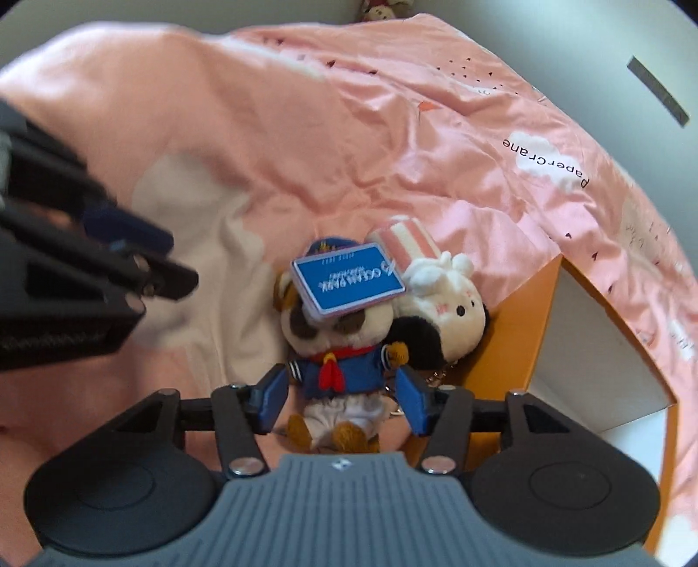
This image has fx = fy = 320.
**The surface at [435, 104] is it farther from camera than the surface at [213, 171]?**
Yes

**Which one is more in the foreground, the surface at [162, 210] or the surface at [234, 94]?**
The surface at [162, 210]

**Tell me how far into the scene the surface at [384, 270] sits, measured from the camera.**
About 0.18 m

**The surface at [368, 324] — depth?**
About 0.17 m

**What is the distance between the surface at [234, 94] and the surface at [162, 210], measured point to point?**
About 0.10 m

